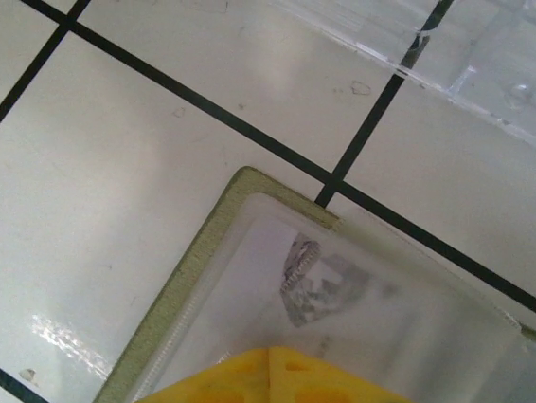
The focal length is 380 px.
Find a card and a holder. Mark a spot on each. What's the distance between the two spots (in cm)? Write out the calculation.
Card: pixel (321, 284), depth ≈ 10.2 cm
Holder: pixel (172, 296), depth ≈ 10.6 cm
Offset in the image plane ≈ 4.2 cm
Depth offset = 10.6 − 10.2 = 0.4 cm
Straight-line distance = √(offset in the image plane² + depth offset²) = √(4.2² + 0.4²) = 4.2 cm
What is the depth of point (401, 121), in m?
0.11
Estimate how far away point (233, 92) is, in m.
0.12
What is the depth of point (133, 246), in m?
0.11
